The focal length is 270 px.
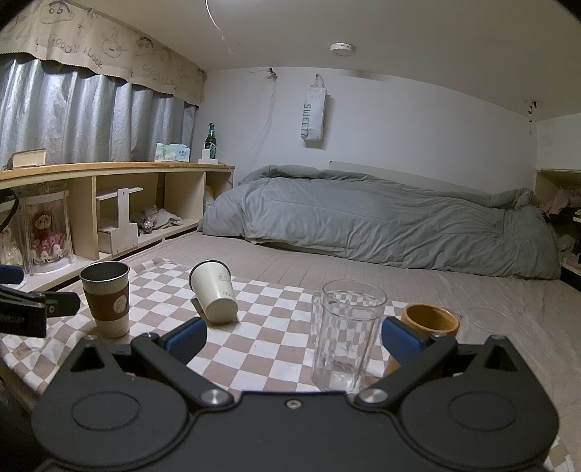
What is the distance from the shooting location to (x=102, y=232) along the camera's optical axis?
2.242 ft

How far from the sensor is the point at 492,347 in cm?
7.0

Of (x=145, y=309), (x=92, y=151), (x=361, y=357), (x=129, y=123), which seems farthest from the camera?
(x=129, y=123)

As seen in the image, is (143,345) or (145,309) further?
(145,309)

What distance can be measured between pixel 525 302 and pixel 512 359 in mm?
1064

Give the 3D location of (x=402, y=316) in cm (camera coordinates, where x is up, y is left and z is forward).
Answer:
(-7.2, -11.7, 28.0)

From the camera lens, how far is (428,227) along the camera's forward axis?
1.142 meters

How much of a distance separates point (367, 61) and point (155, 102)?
1.149 m

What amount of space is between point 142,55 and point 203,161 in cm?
68.2

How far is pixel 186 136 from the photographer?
1477 mm

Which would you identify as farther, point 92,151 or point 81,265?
point 92,151

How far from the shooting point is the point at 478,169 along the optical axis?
130.2 cm

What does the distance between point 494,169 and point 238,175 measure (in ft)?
5.210

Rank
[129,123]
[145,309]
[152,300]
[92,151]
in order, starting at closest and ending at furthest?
[145,309], [152,300], [92,151], [129,123]

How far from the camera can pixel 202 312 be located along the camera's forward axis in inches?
17.98

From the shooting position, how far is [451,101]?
4.028ft

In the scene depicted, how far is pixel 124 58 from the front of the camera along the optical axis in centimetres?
76.1

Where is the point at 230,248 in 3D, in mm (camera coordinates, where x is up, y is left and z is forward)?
(10, 268, 1057)

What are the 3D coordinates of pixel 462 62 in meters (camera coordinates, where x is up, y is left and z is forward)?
(0.918, -0.799, 0.884)

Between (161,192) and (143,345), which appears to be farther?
(161,192)

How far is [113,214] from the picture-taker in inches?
31.90

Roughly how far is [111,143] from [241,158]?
0.793m

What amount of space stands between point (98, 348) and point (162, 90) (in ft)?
4.922
